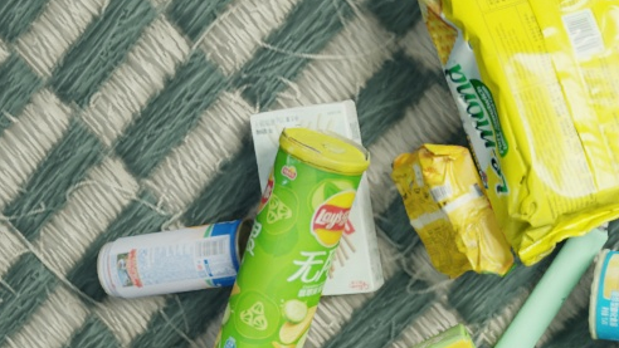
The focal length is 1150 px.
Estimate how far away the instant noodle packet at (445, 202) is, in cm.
86.6
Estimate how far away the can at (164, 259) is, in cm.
96.9
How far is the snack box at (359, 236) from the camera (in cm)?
94.3
